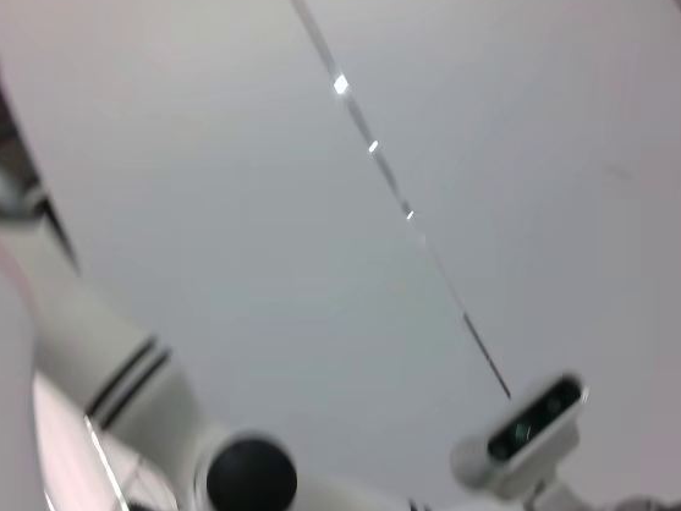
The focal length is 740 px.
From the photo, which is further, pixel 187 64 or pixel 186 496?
pixel 187 64

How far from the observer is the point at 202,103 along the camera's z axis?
3.220 feet

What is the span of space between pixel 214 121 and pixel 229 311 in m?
0.253

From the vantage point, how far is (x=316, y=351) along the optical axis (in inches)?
35.22

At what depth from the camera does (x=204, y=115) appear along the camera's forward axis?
97.9 centimetres

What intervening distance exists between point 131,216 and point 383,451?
43.9 centimetres

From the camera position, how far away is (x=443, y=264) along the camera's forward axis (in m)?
0.889

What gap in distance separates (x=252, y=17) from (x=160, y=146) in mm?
209

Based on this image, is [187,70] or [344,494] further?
[187,70]

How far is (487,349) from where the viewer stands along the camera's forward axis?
868mm

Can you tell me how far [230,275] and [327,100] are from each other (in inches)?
10.08

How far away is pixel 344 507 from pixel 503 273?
1.431 ft

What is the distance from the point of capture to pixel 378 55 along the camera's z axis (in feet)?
3.104

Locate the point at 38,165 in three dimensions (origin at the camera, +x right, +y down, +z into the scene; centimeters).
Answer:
(-40.1, -11.9, 99.0)

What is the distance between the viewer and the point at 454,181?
90.6 centimetres

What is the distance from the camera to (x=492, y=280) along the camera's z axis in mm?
878

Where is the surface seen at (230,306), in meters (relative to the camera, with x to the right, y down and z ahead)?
(-0.137, 0.063, 0.919)

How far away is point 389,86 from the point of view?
3.075ft

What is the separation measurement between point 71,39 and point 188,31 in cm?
17.2

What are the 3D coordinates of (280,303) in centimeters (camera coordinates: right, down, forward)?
(-7.4, 6.0, 91.1)

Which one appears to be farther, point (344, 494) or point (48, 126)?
point (48, 126)
